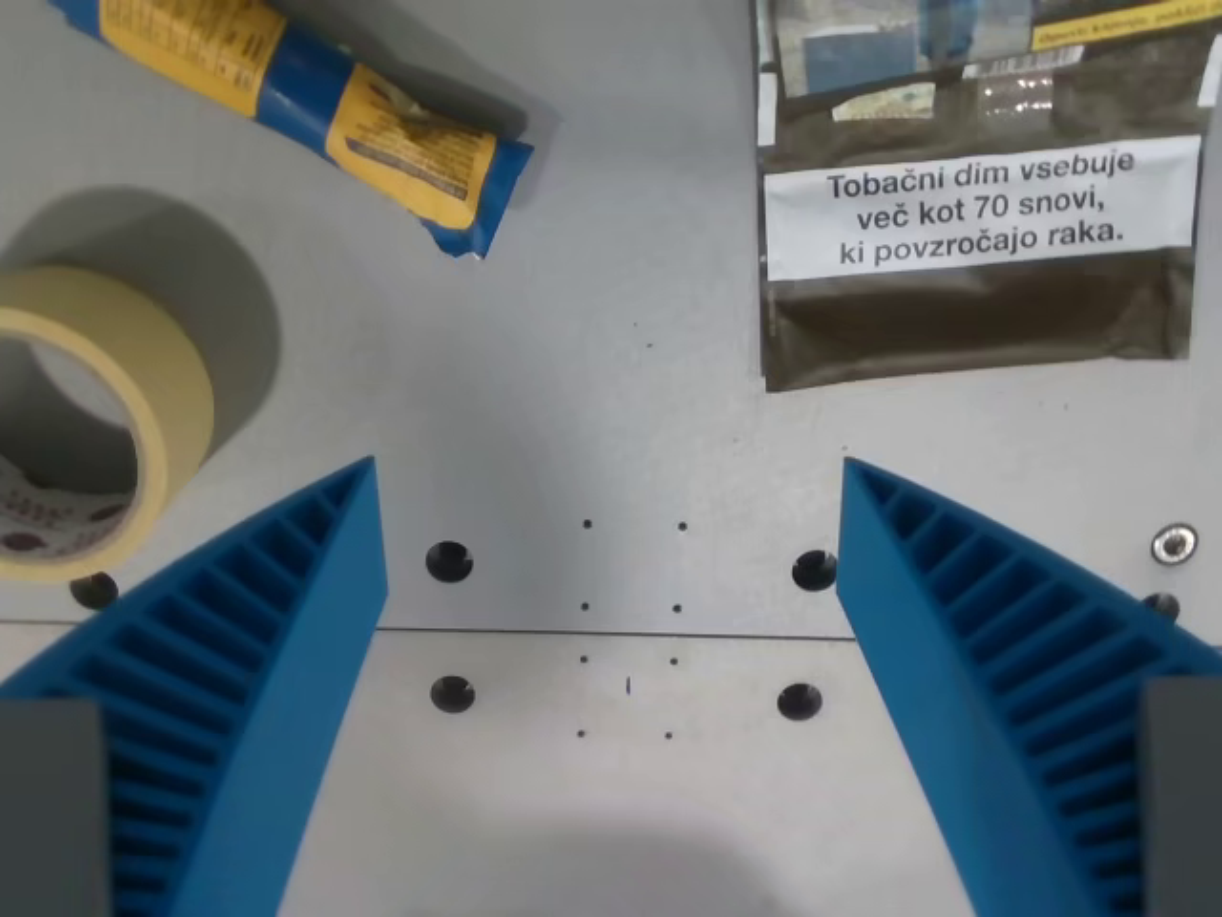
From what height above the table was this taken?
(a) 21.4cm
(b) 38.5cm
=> b
